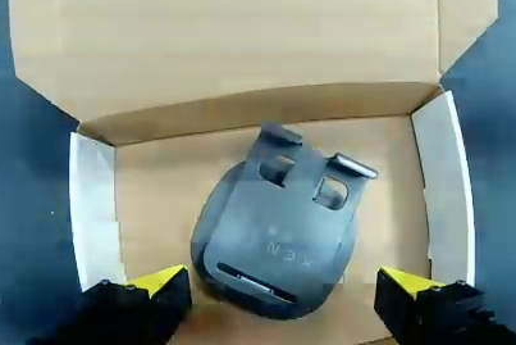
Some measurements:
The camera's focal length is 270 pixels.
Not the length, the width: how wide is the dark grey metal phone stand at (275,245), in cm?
7.7 centimeters
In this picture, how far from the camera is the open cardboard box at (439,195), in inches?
5.0 inches
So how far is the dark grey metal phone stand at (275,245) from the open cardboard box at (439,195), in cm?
8.9 centimeters
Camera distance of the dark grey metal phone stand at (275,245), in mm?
120 millimeters
